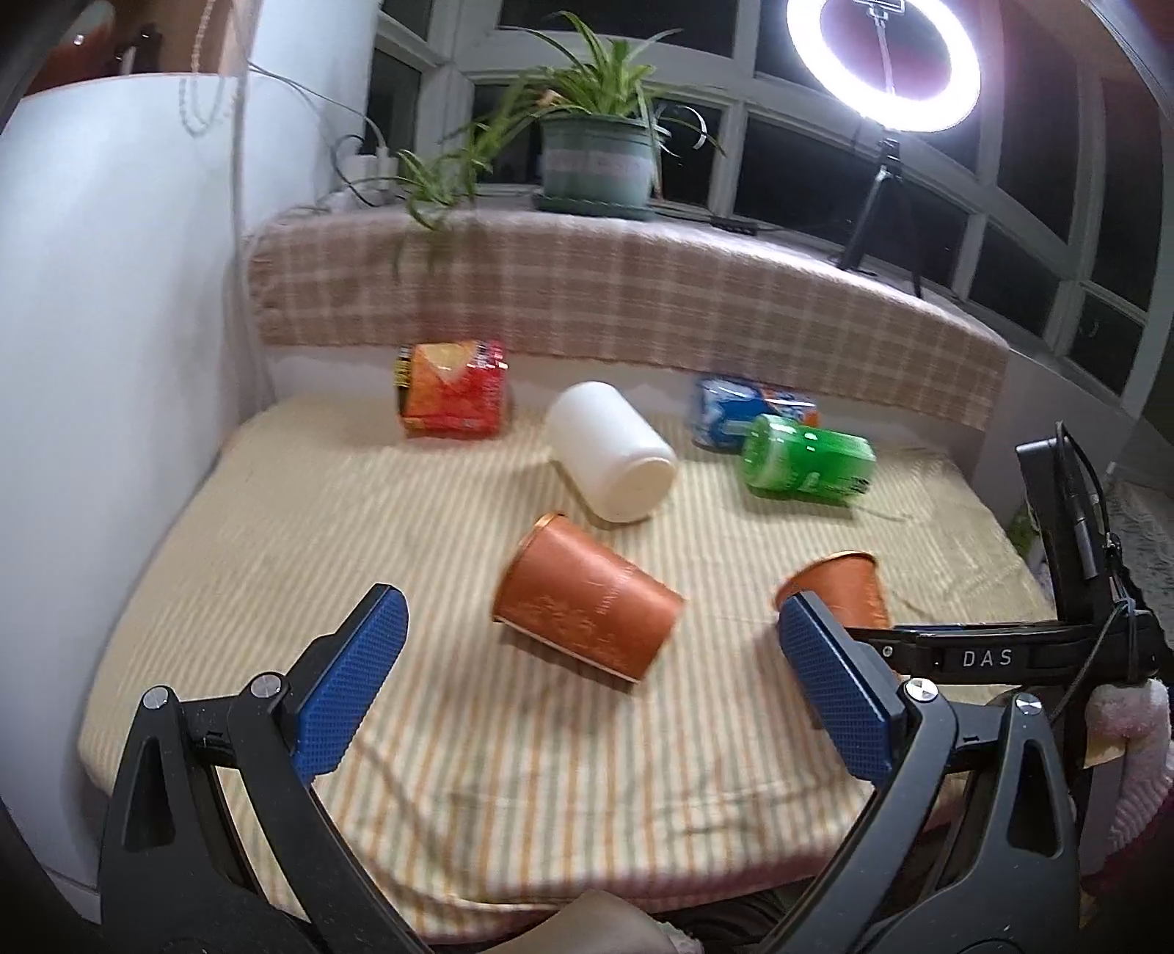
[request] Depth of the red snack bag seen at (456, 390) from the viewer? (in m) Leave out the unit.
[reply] 0.369
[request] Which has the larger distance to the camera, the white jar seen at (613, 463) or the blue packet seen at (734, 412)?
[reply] blue packet
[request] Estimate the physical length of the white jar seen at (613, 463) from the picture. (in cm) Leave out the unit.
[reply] 11.6
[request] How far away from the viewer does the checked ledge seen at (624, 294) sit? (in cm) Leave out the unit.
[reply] 39.5
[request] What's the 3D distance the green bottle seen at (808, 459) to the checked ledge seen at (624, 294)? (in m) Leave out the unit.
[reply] 0.221
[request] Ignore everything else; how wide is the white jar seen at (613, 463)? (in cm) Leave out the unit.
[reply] 7.1
